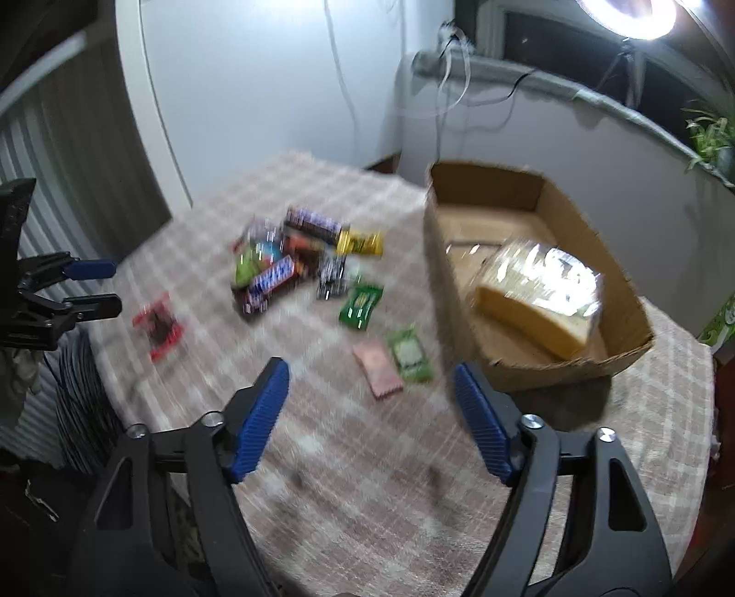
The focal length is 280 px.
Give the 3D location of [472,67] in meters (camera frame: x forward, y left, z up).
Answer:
(0.486, -0.247, 0.531)

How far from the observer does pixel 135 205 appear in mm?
382

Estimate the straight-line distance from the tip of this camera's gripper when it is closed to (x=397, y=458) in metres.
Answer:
0.077

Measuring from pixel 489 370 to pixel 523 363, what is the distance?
7.6cm

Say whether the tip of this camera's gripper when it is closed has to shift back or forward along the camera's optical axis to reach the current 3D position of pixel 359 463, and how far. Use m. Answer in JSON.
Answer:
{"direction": "forward", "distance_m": 0.025}

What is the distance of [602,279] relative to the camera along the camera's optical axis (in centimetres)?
18.7

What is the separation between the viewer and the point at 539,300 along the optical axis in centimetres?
18.9

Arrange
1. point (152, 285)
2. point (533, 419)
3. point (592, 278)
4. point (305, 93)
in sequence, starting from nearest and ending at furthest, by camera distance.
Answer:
1. point (533, 419)
2. point (592, 278)
3. point (152, 285)
4. point (305, 93)

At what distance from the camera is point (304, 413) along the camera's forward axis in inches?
6.99

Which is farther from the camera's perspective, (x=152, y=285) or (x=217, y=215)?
(x=217, y=215)

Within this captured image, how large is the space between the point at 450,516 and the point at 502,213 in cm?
33.5

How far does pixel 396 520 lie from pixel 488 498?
59mm

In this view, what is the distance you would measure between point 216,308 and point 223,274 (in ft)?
0.149

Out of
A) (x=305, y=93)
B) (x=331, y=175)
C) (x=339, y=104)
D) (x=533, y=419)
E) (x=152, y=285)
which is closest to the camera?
(x=533, y=419)

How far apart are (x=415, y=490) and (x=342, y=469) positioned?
0.047m

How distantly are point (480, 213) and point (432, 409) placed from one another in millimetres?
250

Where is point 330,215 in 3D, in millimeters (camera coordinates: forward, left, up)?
(335, 48, 91)

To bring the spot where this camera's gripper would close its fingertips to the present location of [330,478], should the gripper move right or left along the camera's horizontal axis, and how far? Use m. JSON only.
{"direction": "left", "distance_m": 0.026}

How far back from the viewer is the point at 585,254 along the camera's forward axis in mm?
232

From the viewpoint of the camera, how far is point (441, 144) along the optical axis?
0.697 meters

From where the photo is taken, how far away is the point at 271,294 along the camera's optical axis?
0.243 m

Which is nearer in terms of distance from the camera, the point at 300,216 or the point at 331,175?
the point at 300,216

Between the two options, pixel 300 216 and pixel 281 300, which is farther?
pixel 300 216

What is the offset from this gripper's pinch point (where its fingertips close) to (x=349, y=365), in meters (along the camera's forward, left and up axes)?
(0.074, 0.015, -0.020)

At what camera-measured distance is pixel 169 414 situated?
16.8 centimetres

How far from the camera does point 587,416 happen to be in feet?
0.517

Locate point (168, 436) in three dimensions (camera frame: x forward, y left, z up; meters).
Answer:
(0.060, 0.060, -0.044)
